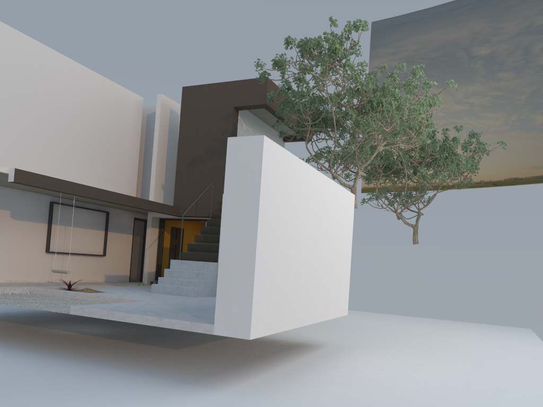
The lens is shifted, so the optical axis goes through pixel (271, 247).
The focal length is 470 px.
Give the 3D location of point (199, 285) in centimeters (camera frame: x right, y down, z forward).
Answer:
(-151, 78, 974)

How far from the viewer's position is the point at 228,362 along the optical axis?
7039 mm

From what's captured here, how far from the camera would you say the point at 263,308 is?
5.60m

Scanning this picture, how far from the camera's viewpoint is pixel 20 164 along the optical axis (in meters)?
11.0

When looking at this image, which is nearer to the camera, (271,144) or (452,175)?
(271,144)

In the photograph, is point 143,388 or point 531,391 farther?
point 531,391

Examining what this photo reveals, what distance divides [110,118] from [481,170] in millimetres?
15437

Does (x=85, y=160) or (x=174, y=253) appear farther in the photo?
(x=174, y=253)

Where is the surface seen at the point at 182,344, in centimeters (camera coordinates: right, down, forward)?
(-157, 172, 827)

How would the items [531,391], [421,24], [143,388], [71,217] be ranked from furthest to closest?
[421,24]
[71,217]
[531,391]
[143,388]

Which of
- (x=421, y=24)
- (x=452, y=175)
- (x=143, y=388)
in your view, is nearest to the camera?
(x=143, y=388)

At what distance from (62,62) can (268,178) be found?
29.9ft

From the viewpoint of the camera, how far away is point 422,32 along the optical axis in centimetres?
2259

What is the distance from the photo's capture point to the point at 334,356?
809cm

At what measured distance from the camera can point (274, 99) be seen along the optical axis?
12857 millimetres

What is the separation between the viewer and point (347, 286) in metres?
9.04

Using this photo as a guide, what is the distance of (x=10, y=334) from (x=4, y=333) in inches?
4.6

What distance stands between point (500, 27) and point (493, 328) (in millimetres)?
13683

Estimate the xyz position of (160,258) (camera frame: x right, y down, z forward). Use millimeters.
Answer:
(-3425, 329, 14503)

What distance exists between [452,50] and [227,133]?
1432 cm

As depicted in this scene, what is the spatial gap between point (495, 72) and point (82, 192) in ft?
59.9

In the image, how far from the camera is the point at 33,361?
6.30 metres

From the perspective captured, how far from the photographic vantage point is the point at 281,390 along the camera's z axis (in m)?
5.65
